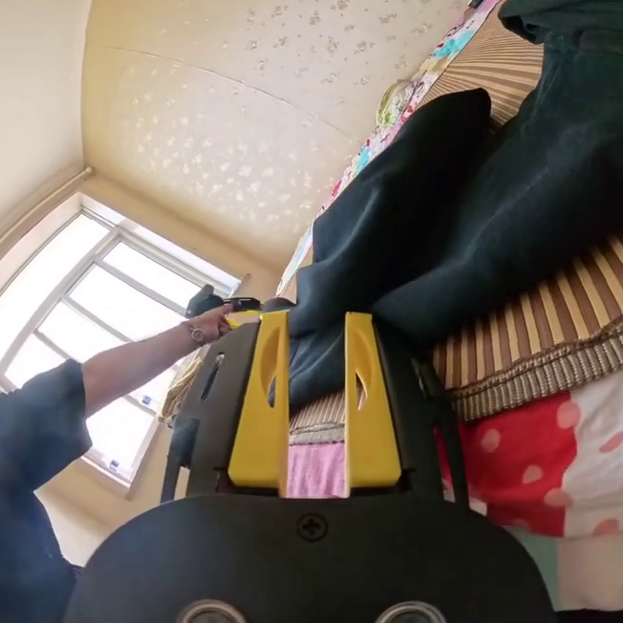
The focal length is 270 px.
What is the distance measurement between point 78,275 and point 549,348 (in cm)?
276.1

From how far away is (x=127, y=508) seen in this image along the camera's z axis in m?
1.17

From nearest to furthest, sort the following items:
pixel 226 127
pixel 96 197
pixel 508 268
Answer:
pixel 508 268 < pixel 226 127 < pixel 96 197

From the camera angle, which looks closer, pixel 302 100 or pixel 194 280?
pixel 302 100

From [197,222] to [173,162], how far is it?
612 mm

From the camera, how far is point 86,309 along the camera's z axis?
175.5cm

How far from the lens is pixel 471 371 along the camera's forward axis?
94 mm

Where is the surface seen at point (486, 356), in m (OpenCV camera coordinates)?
(0.069, 0.017, 0.091)

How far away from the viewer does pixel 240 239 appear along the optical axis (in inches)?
93.66

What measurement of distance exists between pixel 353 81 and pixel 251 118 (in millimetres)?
704

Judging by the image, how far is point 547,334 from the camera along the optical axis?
7.1cm

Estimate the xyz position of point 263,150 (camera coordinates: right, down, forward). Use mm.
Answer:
(-337, -1128, 1670)

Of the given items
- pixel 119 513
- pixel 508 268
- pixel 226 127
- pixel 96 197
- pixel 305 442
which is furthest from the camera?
pixel 96 197

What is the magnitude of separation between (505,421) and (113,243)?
117.55 inches

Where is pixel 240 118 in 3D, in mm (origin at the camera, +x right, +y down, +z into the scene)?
(-478, -1308, 1505)

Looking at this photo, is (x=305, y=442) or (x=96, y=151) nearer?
(x=305, y=442)

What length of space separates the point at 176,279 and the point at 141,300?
39.9 centimetres

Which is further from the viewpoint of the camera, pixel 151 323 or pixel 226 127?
pixel 151 323

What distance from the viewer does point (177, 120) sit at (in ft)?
5.19

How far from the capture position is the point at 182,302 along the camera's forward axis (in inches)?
89.00

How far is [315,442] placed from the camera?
0.18 metres

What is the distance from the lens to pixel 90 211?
82.54 inches

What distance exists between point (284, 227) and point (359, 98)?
1158mm
